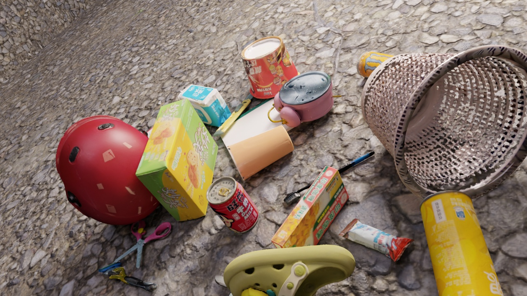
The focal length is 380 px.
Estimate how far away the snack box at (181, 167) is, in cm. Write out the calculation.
Edges: (187, 100), (168, 210)
Real span across the view: about 23.6 cm
Span in the image = sqrt((187 - 168)^2 + (210 - 100)^2) = 112 px
Distance from the camera = focal length * real span / span in the image = 380 * 23.6 / 112 = 80.1 cm
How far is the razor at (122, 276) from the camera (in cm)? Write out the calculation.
Edges: (109, 265), (152, 291)
Real span across the view: about 9.5 cm
Span in the image = sqrt((152 - 109)^2 + (291 - 265)^2) = 50 px
Distance from the camera = focal length * real span / span in the image = 380 * 9.5 / 50 = 72.2 cm
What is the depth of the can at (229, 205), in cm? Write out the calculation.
Edges: (215, 180), (250, 229)
Real span across the view: about 10.9 cm
Span in the image = sqrt((250 - 215)^2 + (229 - 180)^2) = 60 px
Distance from the camera = focal length * real span / span in the image = 380 * 10.9 / 60 = 69.0 cm
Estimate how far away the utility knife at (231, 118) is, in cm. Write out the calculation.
Edges: (252, 95), (216, 136)
Real span across the view: about 13.8 cm
Span in the image = sqrt((252 - 216)^2 + (136 - 95)^2) = 55 px
Distance from the camera = focal length * real span / span in the image = 380 * 13.8 / 55 = 95.3 cm
